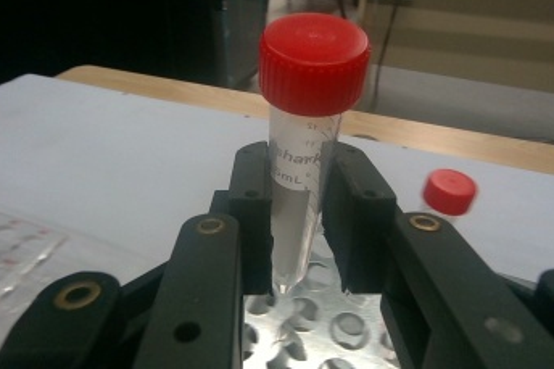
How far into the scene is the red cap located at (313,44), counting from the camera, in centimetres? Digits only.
6.7
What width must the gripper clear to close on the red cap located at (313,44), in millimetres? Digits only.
21
